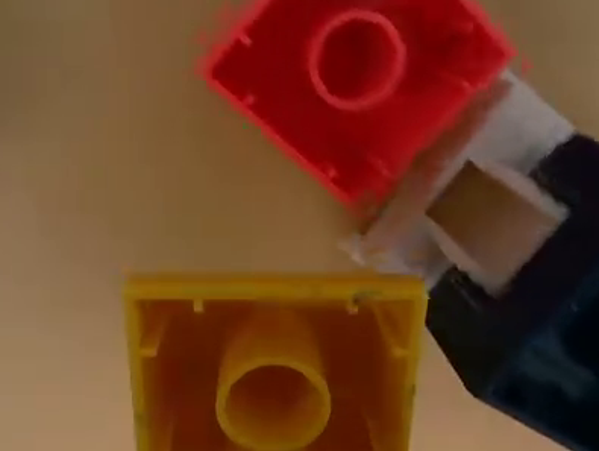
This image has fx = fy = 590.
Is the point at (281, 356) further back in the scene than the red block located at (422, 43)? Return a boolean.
False
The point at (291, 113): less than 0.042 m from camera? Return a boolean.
False
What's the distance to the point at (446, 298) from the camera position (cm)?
10.0 cm.
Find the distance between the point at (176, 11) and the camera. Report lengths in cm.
10.0 cm.
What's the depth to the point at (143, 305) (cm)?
6.4 cm.
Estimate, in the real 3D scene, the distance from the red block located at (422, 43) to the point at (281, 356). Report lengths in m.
0.051 m.
